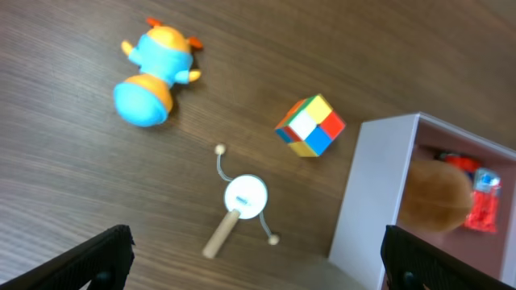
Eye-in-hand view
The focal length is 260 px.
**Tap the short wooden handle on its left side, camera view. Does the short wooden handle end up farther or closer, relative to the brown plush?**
closer

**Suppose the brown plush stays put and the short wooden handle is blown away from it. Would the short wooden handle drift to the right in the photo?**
no

